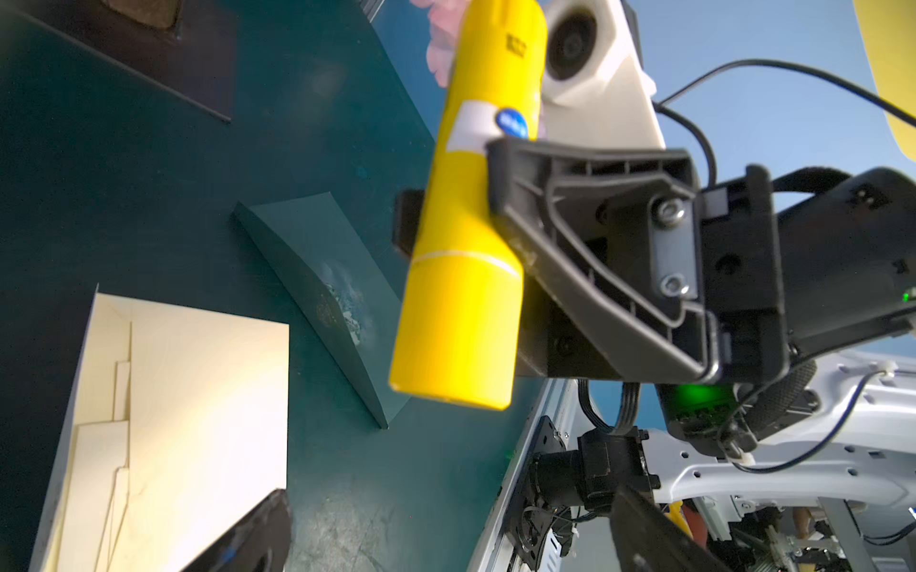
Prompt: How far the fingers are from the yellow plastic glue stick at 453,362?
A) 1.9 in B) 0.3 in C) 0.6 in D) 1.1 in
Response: A)

